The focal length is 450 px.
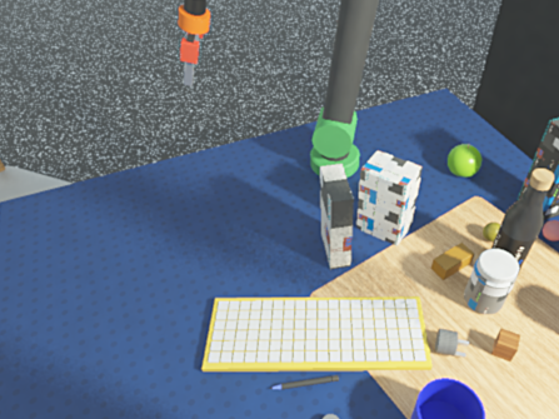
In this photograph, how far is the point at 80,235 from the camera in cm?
95.5

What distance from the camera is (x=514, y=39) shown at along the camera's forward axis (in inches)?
44.40

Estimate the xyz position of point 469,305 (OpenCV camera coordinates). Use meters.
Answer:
(0.328, 0.166, 0.745)

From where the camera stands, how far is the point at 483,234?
33.18 inches

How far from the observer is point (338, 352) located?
70.0 cm

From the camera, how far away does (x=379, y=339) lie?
2.335 feet

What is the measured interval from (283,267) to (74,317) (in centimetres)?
37.2

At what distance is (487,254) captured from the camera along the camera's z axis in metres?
0.700

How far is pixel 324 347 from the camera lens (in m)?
0.709

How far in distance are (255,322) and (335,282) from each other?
0.541ft

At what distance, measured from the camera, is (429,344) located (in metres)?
0.711

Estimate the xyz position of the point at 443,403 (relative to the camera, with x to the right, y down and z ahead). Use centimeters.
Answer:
(24.3, 28.7, 63.9)

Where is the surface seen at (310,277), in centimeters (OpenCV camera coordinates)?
(5.9, 12.6, 83.0)

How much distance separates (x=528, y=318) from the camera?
72.7cm
